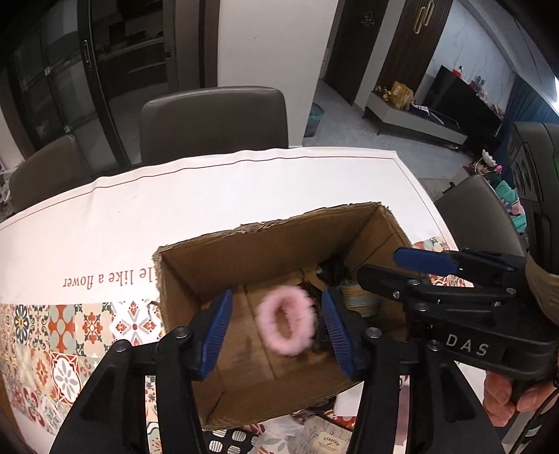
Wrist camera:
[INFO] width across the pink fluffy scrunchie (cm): 6.7
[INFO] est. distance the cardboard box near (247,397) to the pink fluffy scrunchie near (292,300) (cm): 12.5
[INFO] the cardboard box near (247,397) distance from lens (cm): 16.6
